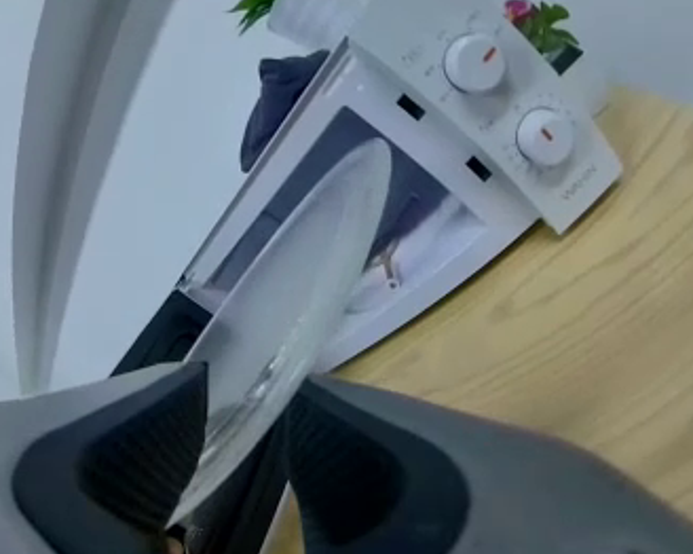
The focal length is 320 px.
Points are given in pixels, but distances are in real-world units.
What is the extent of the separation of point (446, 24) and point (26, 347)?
2148mm

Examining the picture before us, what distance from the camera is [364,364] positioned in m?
0.42

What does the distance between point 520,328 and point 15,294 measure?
1459 mm

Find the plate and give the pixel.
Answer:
(303, 263)

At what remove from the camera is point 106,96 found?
0.49 m

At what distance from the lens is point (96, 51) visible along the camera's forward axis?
423mm

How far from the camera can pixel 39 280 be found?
2.998 ft

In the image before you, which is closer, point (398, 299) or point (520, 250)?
point (520, 250)

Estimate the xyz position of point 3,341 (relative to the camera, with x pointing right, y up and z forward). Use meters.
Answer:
(-1.780, -0.459, 1.104)

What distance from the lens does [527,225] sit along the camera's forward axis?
0.976ft

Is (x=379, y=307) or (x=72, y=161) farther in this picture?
(x=72, y=161)

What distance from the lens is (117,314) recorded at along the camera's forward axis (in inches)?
37.43

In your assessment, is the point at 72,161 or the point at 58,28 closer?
the point at 58,28

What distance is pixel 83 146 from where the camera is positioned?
56.7 cm

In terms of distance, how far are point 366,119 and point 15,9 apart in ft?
2.20

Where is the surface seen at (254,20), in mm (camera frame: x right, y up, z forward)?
(-95, 309, 297)

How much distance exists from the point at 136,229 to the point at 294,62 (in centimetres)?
69.2

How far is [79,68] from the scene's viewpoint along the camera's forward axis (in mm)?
429
